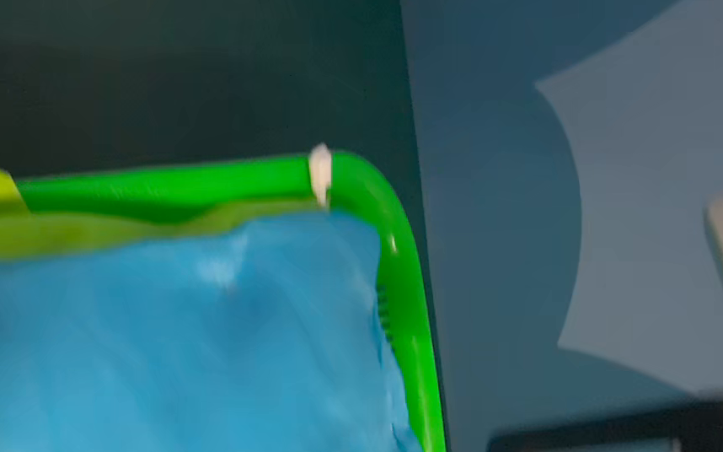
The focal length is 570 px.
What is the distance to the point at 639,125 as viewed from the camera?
53.6 centimetres

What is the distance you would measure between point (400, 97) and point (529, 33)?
10.7 cm

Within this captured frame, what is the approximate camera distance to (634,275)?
0.55 meters

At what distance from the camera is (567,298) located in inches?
22.42

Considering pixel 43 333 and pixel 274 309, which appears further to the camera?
pixel 274 309

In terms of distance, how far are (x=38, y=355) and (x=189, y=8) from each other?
262 millimetres

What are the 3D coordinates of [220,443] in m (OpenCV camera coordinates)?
(-0.051, 0.075, 0.197)

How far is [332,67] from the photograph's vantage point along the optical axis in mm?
470

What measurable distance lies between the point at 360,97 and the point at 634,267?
0.26 meters

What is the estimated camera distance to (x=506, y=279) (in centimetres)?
58.8

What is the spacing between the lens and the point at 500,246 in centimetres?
58.5

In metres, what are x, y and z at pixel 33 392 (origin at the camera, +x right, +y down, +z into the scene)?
(-0.099, 0.046, 0.150)

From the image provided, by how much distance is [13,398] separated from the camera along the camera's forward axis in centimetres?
14.5

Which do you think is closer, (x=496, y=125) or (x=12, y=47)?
(x=12, y=47)

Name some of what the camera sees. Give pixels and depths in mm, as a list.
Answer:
- blue raincoat (181,442): 185 mm

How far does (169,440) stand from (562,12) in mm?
474

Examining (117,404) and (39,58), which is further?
(39,58)

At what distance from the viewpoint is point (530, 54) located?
558mm
